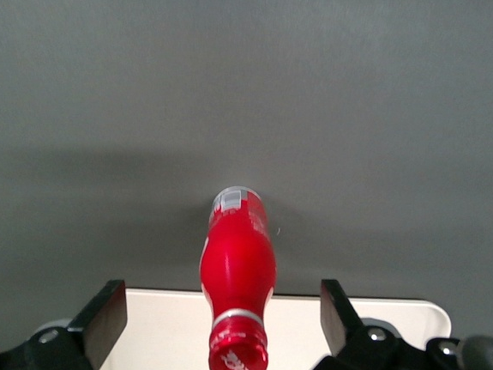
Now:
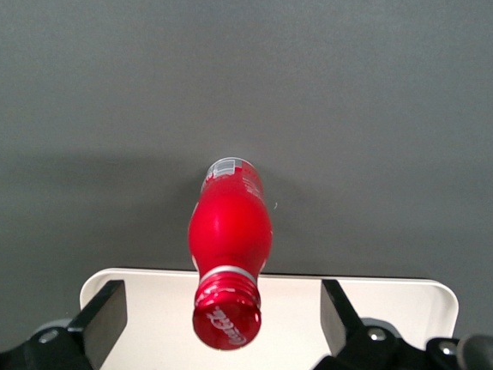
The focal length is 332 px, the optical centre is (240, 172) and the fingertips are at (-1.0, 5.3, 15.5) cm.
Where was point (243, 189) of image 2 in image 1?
[250, 226]
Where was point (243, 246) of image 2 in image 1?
[251, 289]
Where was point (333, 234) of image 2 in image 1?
[332, 257]
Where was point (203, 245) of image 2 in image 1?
[215, 287]
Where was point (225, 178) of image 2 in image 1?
[233, 213]
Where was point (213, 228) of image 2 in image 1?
[224, 269]
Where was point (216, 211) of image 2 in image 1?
[226, 251]
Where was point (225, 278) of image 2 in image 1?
[237, 323]
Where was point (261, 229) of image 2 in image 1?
[267, 269]
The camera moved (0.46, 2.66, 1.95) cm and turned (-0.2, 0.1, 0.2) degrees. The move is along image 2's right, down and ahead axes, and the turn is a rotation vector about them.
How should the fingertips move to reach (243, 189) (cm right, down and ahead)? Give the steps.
Same point in image 1: (250, 226)
Lens distortion: small
With the camera's turn undone = (250, 226) rotated by (0.2, -0.1, -0.2) degrees = (250, 225)
Parallax in y = 225 − 189 = 36 px
Pixels from centre = 225 − 172 = 53 px
Depth = (focal length × move down − pixels from centre × move ahead) ÷ parallax = (332 × 2.66 − 53 × 1.95) ÷ 36 = (883.12 − 103.35) ÷ 36 = 779.77 ÷ 36 = 21.7 cm
Right of the camera = (x − centre x) × depth ÷ focal length = (243 − 240) × 21.7 ÷ 332 = 0.2 cm
Down from the camera = (y − centre y) × depth ÷ focal length = (189 − 172) × 21.7 ÷ 332 = 1.1 cm
Offset = (right, down, depth) − fingertips = (0.2, 1.1, 21.7) − (-1.0, 5.3, 15.5) = (1.2, -4.2, 6.2) cm
Between the fingers? no
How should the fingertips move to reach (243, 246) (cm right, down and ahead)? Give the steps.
Same point in image 1: (251, 289)
Lens distortion: small
With the camera's turn undone = (251, 289) rotated by (0.2, -0.1, -0.2) degrees = (251, 288)
Parallax in y = 288 − 246 = 42 px
Pixels from centre = 288 − 172 = 116 px
Depth = (focal length × move down − pixels from centre × move ahead) ÷ parallax = (332 × 2.66 − 116 × 1.95) ÷ 42 = (883.12 − 226.2) ÷ 42 = 656.92 ÷ 42 = 15.6 cm
Right of the camera = (x − centre x) × depth ÷ focal length = (243 − 240) × 15.6 ÷ 332 = 0.1 cm
Down from the camera = (y − centre y) × depth ÷ focal length = (246 − 172) × 15.6 ÷ 332 = 3.5 cm
Offset = (right, down, depth) − fingertips = (0.1, 3.5, 15.6) − (-1.0, 5.3, 15.5) = (1.1, -1.8, 0.1) cm
Between the fingers? maybe
